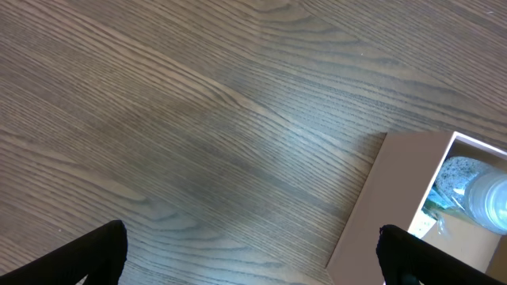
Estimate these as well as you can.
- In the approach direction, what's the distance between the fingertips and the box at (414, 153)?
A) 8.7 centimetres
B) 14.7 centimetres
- B
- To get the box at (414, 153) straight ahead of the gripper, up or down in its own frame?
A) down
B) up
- A
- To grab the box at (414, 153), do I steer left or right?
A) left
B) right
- B
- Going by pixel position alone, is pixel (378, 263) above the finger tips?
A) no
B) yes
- A
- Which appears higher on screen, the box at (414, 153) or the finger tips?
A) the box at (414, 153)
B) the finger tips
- A
